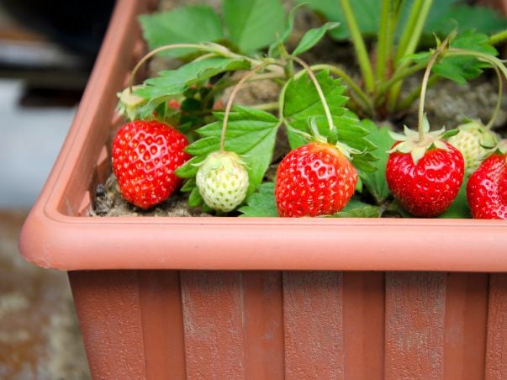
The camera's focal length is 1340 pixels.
The real-world width of the red strawberry at (147, 161) is close to 2.7cm.
Along the camera's viewing axis, the serrated green leaf at (185, 78) is 50.6cm out.
Between the unripe white strawberry at (223, 181) and the serrated green leaf at (185, 78), the distance is 4.5cm.
In this image, the depth of the unripe white strawberry at (223, 181) is roughly 48.9cm.
The range from the camera to the red strawberry at (147, 161) is 50.9cm.
